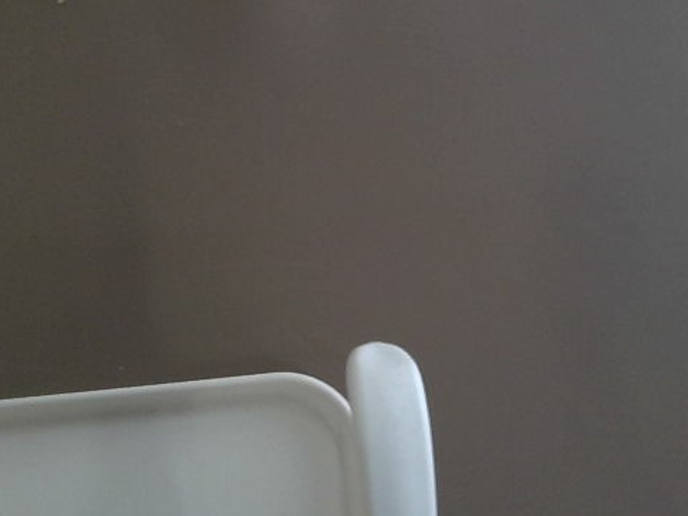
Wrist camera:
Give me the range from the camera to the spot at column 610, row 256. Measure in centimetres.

Approximately 29.0 cm.

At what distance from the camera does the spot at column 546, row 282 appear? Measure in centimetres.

The spot at column 546, row 282 sits about 28.6 cm away.

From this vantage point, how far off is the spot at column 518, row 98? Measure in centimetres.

Close to 30.0 cm.

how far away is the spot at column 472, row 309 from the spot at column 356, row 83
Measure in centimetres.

It's about 11.2 cm.

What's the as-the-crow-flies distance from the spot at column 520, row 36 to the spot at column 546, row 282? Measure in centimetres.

Estimated: 11.5 cm.

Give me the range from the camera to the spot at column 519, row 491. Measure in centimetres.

Roughly 26.8 cm from the viewpoint.

